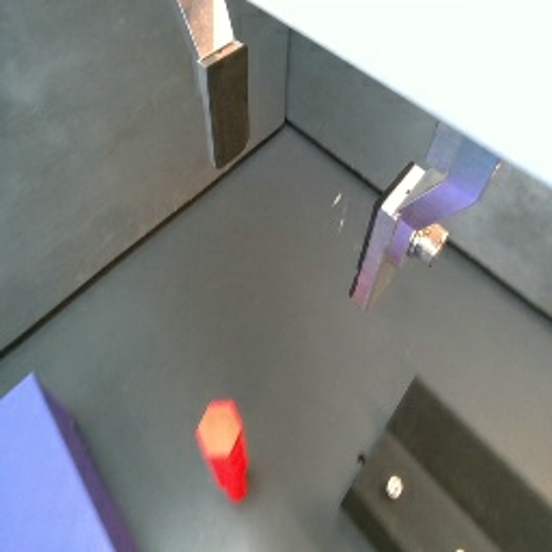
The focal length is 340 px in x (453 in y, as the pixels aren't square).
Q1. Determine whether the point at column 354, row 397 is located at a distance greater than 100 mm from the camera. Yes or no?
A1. Yes.

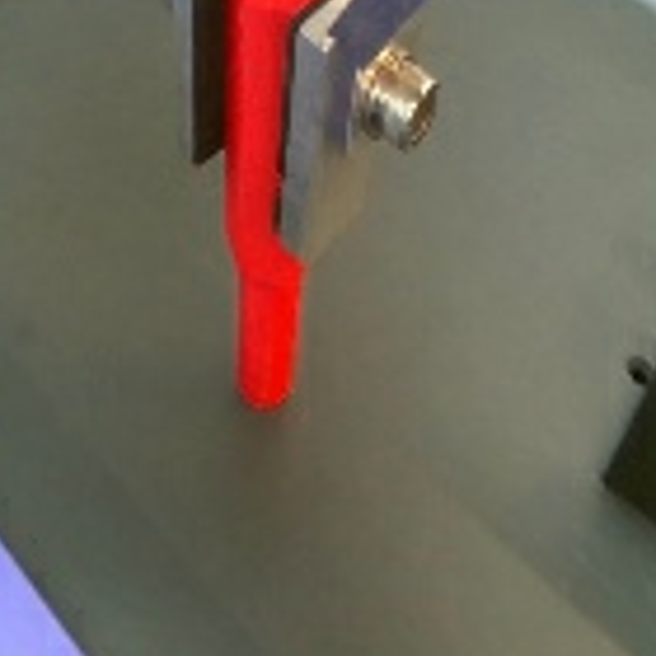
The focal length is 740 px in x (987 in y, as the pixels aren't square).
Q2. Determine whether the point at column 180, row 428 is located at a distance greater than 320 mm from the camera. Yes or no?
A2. No.

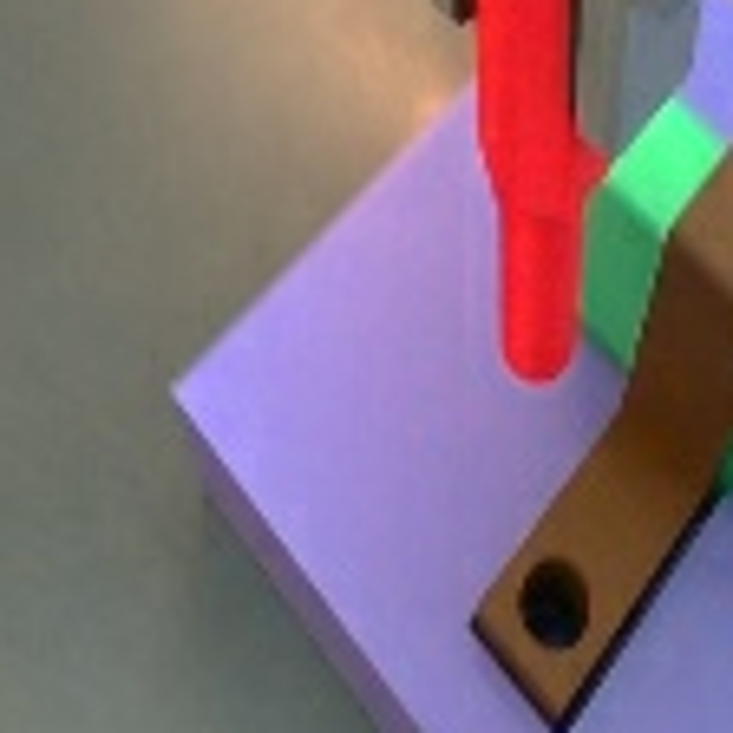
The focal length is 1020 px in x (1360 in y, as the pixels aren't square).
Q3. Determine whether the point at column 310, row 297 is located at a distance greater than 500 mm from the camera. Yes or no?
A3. No.

